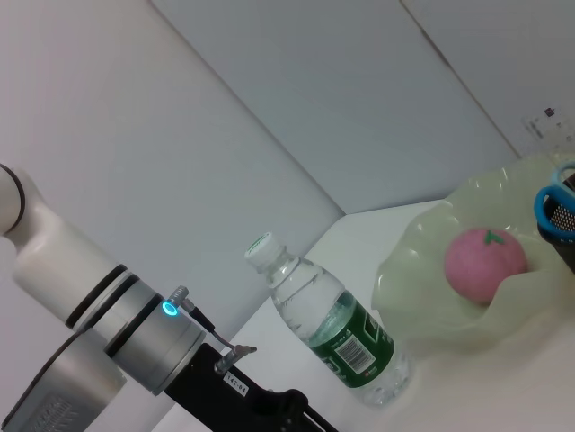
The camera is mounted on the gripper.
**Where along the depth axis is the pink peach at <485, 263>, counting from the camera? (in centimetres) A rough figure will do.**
Maybe 45 cm.

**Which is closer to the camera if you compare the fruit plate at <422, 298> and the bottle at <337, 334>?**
The bottle is closer to the camera.

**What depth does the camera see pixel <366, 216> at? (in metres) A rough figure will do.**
0.88 m or so.

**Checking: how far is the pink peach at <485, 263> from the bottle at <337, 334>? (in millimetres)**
Approximately 135 mm.

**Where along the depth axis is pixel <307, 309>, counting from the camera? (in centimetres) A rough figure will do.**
About 45 cm from the camera.

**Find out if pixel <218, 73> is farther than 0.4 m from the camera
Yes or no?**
yes

